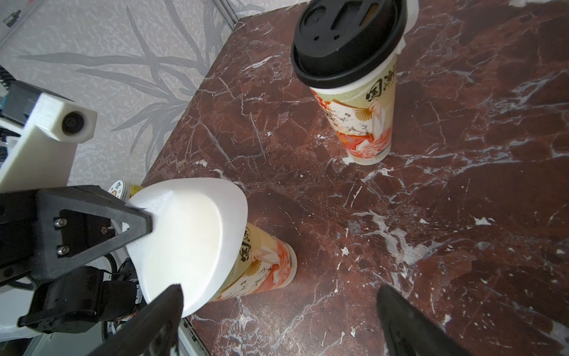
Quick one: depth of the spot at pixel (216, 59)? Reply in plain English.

The spot at pixel (216, 59) lies at roughly 26 inches from the camera.

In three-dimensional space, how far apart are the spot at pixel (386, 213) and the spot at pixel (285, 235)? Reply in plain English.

The estimated distance from the spot at pixel (285, 235) to the spot at pixel (386, 213) is 6 inches.

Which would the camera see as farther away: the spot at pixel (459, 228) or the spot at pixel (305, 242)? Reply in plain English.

Checking the spot at pixel (459, 228) against the spot at pixel (305, 242), the farther from the camera turns out to be the spot at pixel (305, 242).

